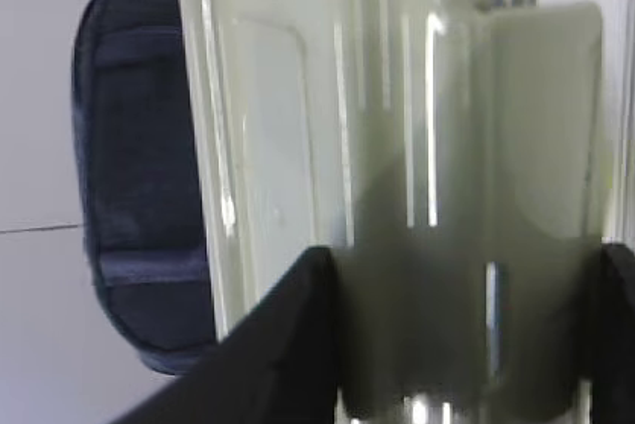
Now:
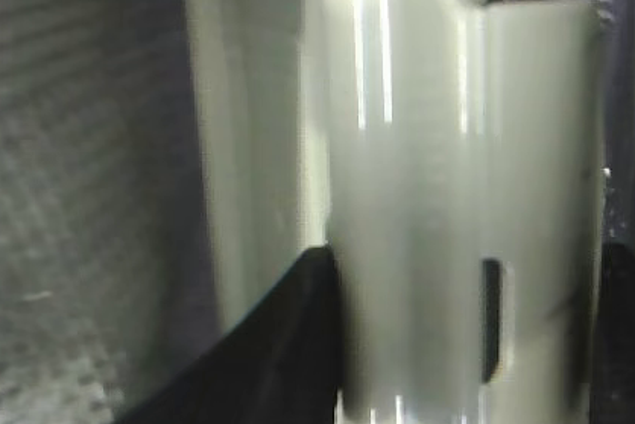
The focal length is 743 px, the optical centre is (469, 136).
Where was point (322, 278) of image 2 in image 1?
on the gripper
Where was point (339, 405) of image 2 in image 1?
moved
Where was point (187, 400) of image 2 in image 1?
on the gripper
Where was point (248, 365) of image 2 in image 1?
on the gripper
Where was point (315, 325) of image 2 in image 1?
on the gripper
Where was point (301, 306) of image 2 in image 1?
on the gripper
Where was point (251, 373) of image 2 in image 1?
on the gripper
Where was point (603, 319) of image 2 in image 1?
on the gripper
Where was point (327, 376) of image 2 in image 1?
on the gripper
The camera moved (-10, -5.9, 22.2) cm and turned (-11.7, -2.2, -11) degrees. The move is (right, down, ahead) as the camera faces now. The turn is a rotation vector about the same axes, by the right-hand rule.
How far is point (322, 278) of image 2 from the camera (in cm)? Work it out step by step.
Same point in image 1: it moves with the camera, so can't triangulate
Depth by eye ≈ 10.3 cm
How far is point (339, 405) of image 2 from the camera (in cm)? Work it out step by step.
Same point in image 1: it moved, so can't triangulate
Depth by eye ≈ 11.0 cm
